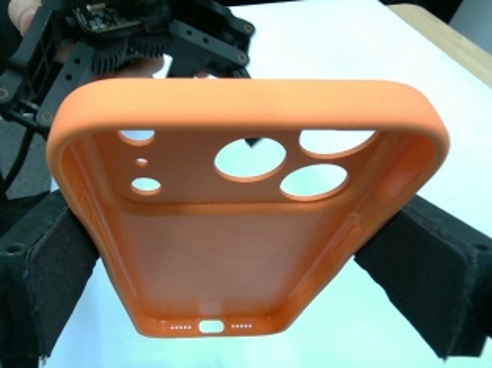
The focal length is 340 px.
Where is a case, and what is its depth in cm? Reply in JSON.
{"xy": [233, 242], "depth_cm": 9.6}
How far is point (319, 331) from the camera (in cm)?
22.7
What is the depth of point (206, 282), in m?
0.13
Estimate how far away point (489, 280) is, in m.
0.06
